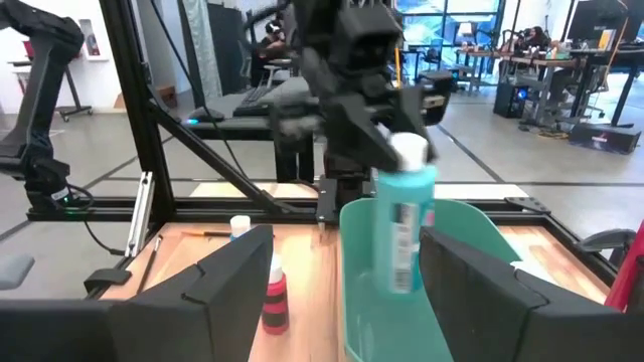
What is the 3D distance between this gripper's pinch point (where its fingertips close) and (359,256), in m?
0.373

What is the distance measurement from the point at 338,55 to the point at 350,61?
18 millimetres

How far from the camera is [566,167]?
2976mm

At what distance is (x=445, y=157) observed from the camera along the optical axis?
3.290 metres

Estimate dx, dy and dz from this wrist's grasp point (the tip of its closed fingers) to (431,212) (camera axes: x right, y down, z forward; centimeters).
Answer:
(8.4, 0.7, 16.7)

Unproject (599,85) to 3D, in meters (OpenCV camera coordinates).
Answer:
(3.195, -1.105, 3.680)

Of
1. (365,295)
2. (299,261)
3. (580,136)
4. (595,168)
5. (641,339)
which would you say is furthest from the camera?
(580,136)

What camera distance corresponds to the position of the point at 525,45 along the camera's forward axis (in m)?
4.425

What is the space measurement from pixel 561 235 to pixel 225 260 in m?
0.653

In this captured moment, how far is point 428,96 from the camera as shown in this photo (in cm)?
31.8

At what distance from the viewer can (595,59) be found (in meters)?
3.538

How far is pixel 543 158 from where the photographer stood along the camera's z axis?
10.491 feet

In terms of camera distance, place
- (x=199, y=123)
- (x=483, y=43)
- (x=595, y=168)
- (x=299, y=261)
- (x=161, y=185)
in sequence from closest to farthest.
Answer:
1. (x=299, y=261)
2. (x=161, y=185)
3. (x=199, y=123)
4. (x=595, y=168)
5. (x=483, y=43)

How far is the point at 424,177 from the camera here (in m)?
0.259

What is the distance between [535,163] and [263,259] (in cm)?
363.4

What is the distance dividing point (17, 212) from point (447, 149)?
381.6 cm

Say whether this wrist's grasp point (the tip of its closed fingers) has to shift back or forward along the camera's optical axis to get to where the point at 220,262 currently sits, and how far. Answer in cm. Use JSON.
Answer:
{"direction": "back", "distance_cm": 3.5}

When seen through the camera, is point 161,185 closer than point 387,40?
No

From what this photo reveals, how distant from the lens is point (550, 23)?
14.735ft

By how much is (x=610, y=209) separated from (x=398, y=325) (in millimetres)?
2697

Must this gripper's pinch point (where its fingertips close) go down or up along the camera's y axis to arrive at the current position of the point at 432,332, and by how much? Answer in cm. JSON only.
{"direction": "down", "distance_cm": 16.3}

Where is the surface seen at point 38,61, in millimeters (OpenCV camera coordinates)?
(-519, -225, 600)

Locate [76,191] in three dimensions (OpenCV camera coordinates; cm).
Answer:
(-51.2, 1.8, 68.5)

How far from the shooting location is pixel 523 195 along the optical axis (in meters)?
0.687

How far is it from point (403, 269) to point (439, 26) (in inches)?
221.40

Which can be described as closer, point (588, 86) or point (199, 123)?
point (199, 123)

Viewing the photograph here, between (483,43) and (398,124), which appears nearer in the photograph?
(398,124)
